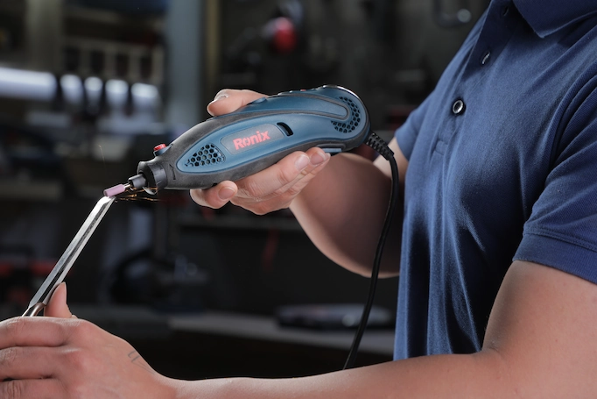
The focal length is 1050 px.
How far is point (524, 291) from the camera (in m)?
0.754
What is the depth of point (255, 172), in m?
0.886
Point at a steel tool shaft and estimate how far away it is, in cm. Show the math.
Pixel: (68, 257)
Endpoints: (29, 315), (109, 196)
Size in pixels = sqrt((109 - 29)**2 + (315 - 196)**2) = 143 px
Physical size ~ 10.8 cm
Depth = focal length * physical size / size in pixels = 1050 * 10.8 / 143 = 79.3 cm
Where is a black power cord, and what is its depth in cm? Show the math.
Pixel: (383, 236)
Endpoints: (350, 367), (387, 145)
Size in pixels = sqrt((387 - 350)**2 + (367 - 145)**2) = 225 px
Physical size ~ 22.2 cm
Depth = focal length * physical size / size in pixels = 1050 * 22.2 / 225 = 103.6 cm
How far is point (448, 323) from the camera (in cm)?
94.9
